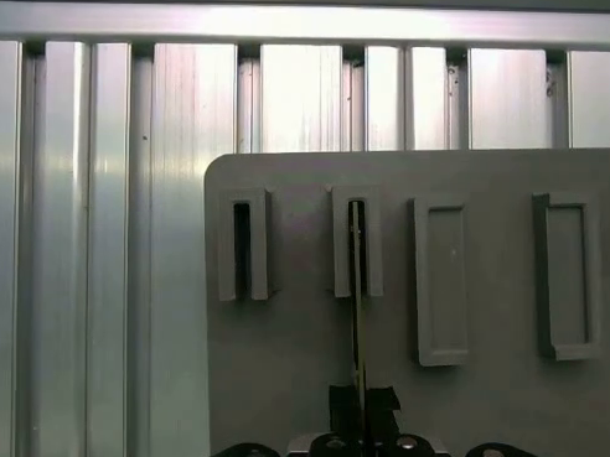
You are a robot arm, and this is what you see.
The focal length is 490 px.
depth from camera for the grey fixture plate located at x=295, y=374 -> 176 mm.
How far does the camera sit from pixel x=440, y=222? -> 167 mm.
How far is pixel x=397, y=338 from where the picture was taken? -> 175 mm.
Please determine how far apart pixel x=344, y=114 and the grey fixture plate located at x=295, y=374 are. -> 98 mm.
distance from pixel x=440, y=222 to pixel x=450, y=84? -> 57 mm.
